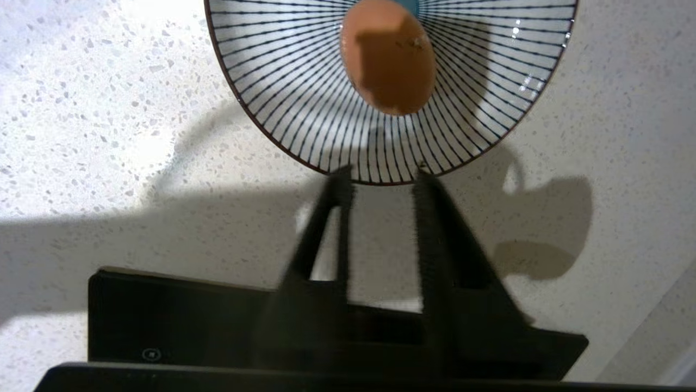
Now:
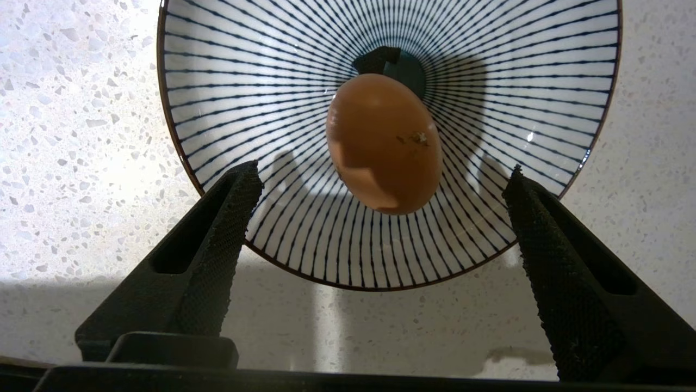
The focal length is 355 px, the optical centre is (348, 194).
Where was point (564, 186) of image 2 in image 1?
[544, 82]
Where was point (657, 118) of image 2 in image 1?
[635, 16]
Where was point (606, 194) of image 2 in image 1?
[591, 93]
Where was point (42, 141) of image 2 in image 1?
[118, 87]
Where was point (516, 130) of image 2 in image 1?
[502, 39]
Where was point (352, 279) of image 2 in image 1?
[371, 176]
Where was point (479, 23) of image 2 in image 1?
out of view
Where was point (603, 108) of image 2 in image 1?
[573, 6]
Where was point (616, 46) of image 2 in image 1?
out of view
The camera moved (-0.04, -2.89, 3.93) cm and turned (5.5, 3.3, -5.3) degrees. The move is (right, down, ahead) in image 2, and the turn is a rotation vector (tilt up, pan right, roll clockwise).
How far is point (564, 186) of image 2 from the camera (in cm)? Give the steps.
In image 1: (544, 82)
Lens distortion: small
Without the rotation = (544, 82) rotated by (-5.5, -3.3, 5.3) degrees = (522, 138)
Disparity in y = 138 - 186 = -48 px
Pixels from centre = 138 - 194 = -56 px
Depth = (focal length × move down - pixels from centre × move ahead) / disparity = (355 × (-2.89) - (-56) × 3.93) / (-48) = (-1025.95 - (-220.08)) / (-48) = -805.87 / (-48) = 16.8 cm
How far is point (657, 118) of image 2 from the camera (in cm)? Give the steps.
In image 1: (635, 16)
Lens distortion: small
Without the rotation = (635, 16) rotated by (-5.5, -3.3, 5.3) degrees = (605, 87)
Disparity in x = 605 - 657 = -52 px
Pixels from centre = 605 - 348 = 257 px
Depth = (focal length × move right - pixels from centre × move ahead) / disparity = (355 × (-0.04) - 257 × 3.93) / (-52) = (-14.2 - 1010.01) / (-52) = -1024.21 / (-52) = 19.7 cm
